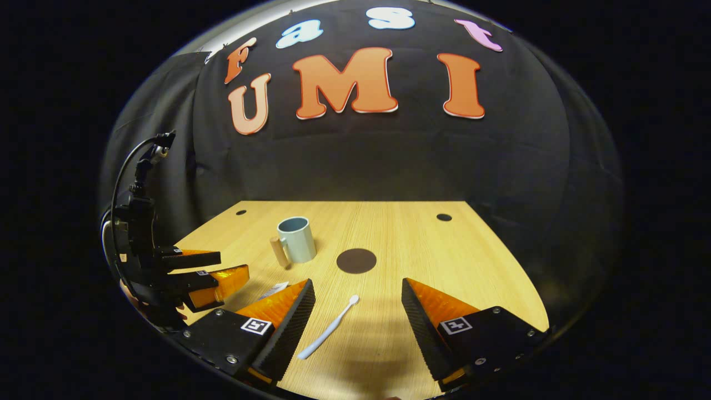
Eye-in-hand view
(1) the depth at the white toothbrush at pixel [330, 328]?
Solution: about 20.3 cm
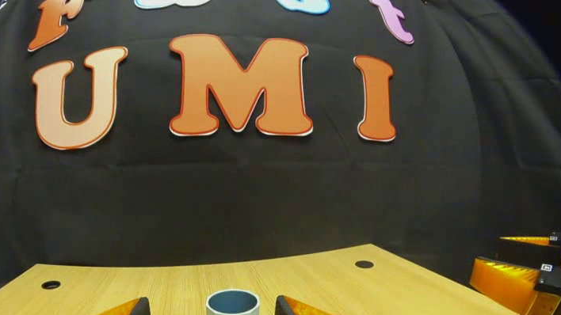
(2) the depth at the surface at [195, 31]?
Solution: about 60.1 cm
